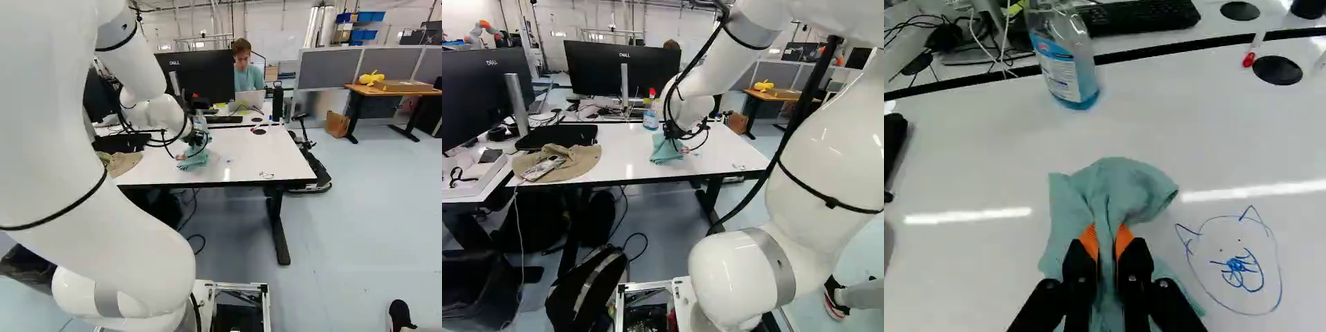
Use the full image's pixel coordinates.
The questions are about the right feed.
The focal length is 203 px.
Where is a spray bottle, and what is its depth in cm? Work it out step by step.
Pixel: (1067, 57)
Edge pixels: (1035, 51), (1087, 33)
Span in the image = √((1087 − 1035)² + (51 − 33)²) = 55 px
Physical span ≈ 9.0 cm
Distance = focal length × physical span ÷ span in the image = 203 × 9.0 ÷ 55 = 33.2 cm
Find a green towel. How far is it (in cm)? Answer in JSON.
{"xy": [1118, 185], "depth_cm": 19.3}
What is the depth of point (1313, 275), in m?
0.236
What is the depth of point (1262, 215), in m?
0.272
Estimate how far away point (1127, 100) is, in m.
0.390
